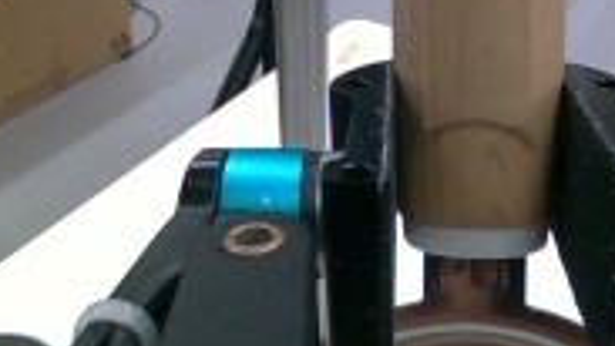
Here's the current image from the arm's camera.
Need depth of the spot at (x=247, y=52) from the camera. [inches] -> 58.3 inches
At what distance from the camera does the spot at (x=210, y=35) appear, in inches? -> 82.1 inches
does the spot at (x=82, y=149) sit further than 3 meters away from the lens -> no
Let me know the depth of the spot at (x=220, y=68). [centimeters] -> 193.4 centimeters
